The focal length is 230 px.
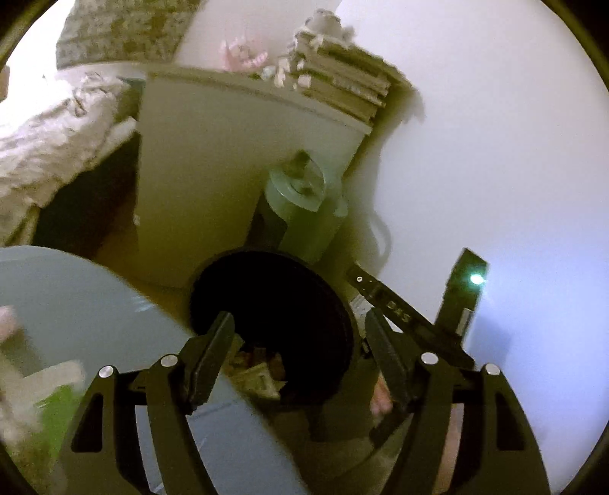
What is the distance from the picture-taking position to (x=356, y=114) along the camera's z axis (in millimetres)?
518

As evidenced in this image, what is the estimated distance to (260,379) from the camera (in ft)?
1.431

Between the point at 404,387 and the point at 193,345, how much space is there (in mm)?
82

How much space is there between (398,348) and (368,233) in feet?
1.720

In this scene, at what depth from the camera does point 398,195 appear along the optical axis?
0.502 meters

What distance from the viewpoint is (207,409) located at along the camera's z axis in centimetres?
15.2

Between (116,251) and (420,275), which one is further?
(116,251)

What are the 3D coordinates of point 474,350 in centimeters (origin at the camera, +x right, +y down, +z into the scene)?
(30.3, 16.6, 29.6)

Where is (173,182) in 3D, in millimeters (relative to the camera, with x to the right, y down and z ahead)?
(-328, -188, 528)

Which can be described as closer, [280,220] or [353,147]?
[280,220]

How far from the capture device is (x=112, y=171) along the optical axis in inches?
27.91

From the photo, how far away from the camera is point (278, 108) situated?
18.37 inches

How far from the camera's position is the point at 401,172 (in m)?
0.495

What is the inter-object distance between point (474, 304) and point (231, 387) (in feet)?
0.738

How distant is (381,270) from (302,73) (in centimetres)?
55.3

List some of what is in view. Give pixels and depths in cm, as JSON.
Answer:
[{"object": "round black trash bin", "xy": [274, 323], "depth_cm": 51.9}, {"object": "green cylindrical appliance", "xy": [304, 217], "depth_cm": 44.7}, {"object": "white cabinet", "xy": [228, 167], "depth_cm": 54.4}]

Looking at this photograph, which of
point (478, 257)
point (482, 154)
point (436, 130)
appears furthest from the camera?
point (436, 130)

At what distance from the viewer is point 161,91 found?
1.176 ft
